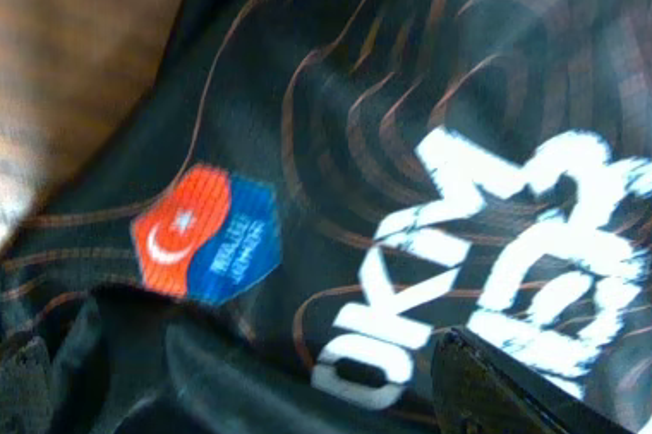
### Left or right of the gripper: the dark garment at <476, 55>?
Right

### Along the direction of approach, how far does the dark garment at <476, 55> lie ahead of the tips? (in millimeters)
87 millimeters

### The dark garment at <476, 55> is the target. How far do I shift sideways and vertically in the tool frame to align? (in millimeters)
68 millimeters right, then 29 millimeters up

